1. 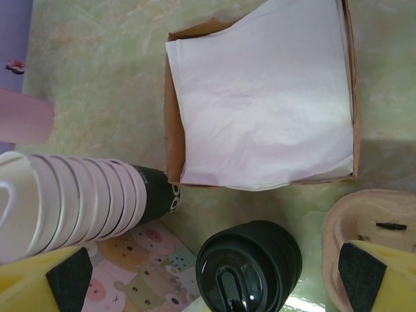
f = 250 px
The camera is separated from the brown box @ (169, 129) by 12.9 in.
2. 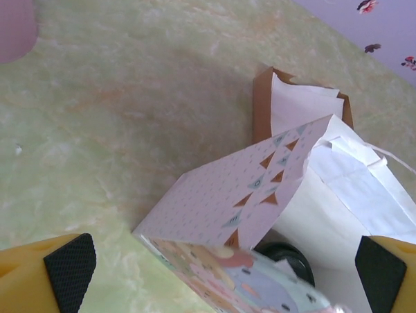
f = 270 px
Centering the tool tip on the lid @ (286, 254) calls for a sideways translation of 2.7 in to the right.
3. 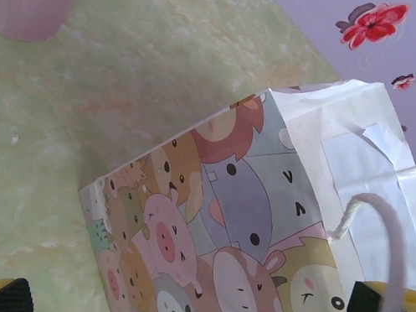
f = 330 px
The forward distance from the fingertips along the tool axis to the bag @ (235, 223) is 2.6 in.
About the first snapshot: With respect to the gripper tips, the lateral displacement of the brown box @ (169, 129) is 2.1 in to the left.
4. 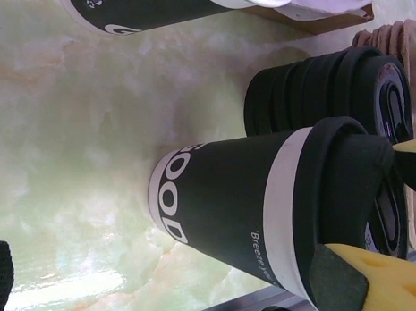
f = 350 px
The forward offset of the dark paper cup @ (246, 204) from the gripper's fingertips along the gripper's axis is 2.1 in.
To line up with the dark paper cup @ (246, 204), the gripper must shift right.
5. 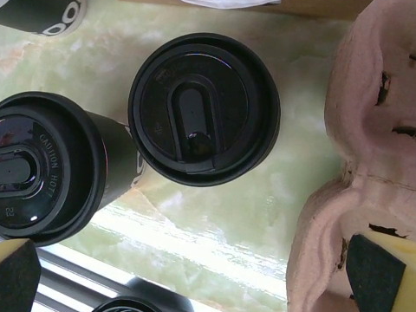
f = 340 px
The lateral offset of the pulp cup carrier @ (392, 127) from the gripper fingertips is 5.0 in to the right.
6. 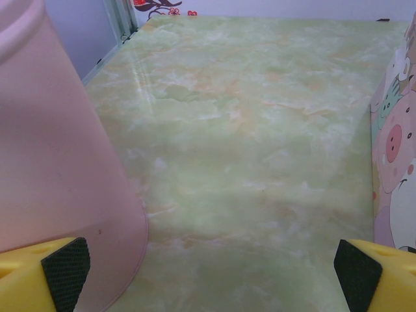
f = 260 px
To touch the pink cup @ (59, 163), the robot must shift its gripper 2.0 in to the left, 1.1 in up and 0.1 in forward.
